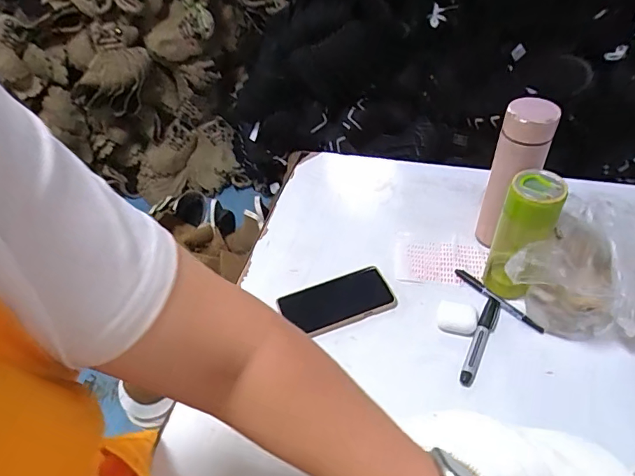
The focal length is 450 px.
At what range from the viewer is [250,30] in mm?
2058

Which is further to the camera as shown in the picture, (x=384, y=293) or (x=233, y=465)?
(x=384, y=293)

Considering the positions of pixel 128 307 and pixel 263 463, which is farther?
pixel 263 463

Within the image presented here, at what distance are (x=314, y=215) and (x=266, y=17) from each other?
150.4 cm

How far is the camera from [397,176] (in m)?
0.870

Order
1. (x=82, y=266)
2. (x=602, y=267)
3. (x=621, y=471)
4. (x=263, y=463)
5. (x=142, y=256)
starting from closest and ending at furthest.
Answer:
(x=82, y=266) < (x=142, y=256) < (x=621, y=471) < (x=263, y=463) < (x=602, y=267)

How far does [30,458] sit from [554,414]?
53.6 cm

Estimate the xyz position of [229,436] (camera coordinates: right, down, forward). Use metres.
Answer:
(-0.109, 0.243, 0.555)

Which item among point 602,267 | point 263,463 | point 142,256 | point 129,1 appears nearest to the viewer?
point 142,256

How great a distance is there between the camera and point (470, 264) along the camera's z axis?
707 millimetres

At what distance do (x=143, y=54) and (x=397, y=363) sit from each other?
184.8 centimetres

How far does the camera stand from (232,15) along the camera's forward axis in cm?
211.4

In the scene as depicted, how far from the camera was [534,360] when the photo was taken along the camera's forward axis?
58.6cm

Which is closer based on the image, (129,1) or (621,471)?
(621,471)

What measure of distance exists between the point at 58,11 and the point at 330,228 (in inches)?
74.45

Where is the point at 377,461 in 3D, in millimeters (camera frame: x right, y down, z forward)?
(40, 149, 303)

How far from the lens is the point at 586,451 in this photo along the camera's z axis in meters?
0.418

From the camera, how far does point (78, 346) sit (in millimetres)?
233

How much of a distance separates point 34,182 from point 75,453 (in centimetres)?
14.4

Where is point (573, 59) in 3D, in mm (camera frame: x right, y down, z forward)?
(818, -570, 1443)

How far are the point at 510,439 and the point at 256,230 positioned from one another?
4.536 feet

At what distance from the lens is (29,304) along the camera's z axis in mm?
205

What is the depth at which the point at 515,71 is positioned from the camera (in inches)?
63.01
